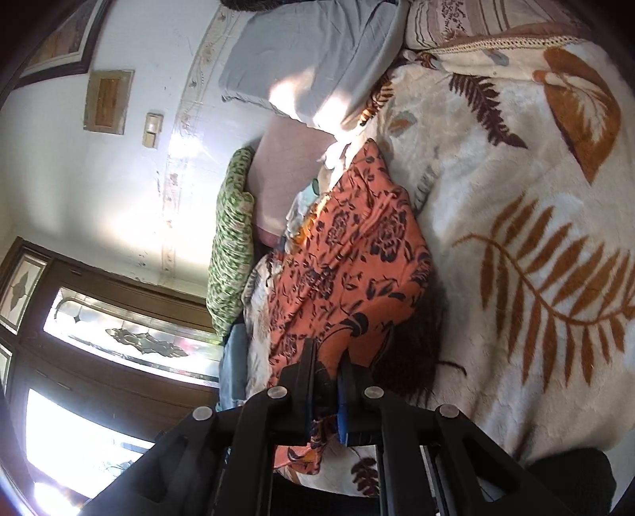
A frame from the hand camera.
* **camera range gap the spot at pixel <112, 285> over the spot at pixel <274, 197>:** 48 cm
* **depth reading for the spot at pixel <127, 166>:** 81 cm
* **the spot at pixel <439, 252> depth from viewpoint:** 21 cm
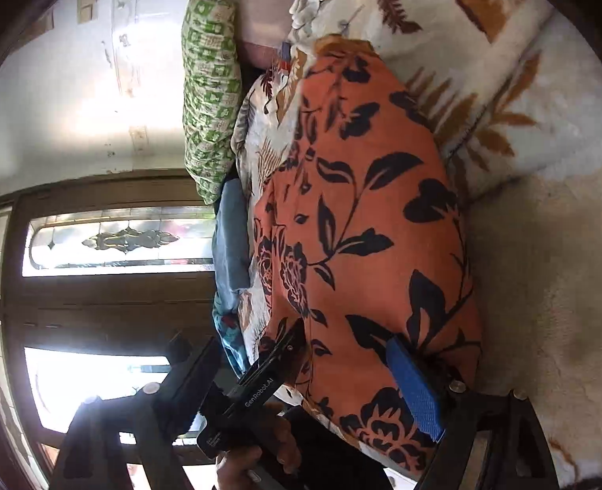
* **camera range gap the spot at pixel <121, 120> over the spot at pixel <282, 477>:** 66 cm
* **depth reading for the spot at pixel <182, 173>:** 122 cm
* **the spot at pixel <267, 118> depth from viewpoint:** 47 cm
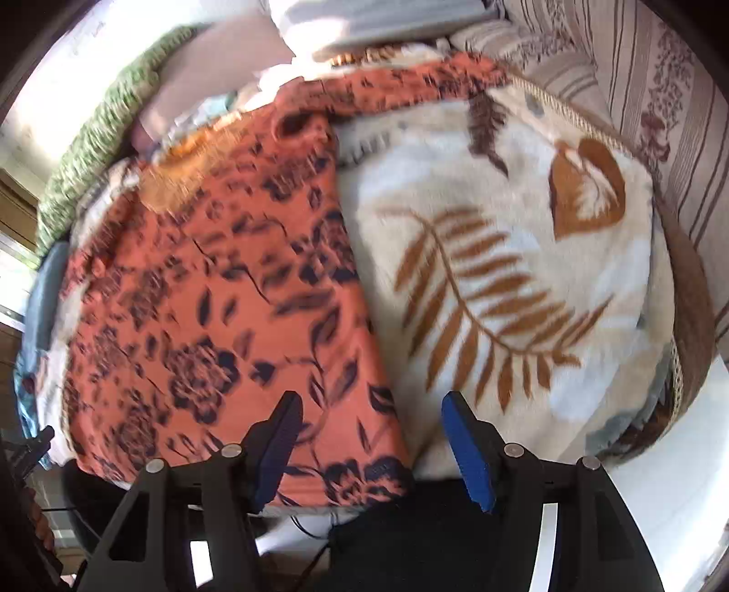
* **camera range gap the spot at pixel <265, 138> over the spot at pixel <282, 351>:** 11 cm
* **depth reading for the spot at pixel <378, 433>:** 15 cm
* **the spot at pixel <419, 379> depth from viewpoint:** 17 cm
